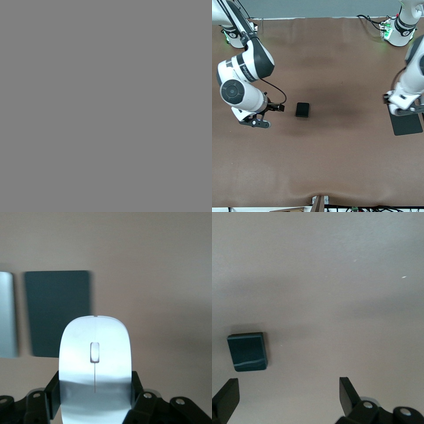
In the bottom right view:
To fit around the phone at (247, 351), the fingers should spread 7.3 centimetres.
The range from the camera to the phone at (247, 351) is 35.2 centimetres.
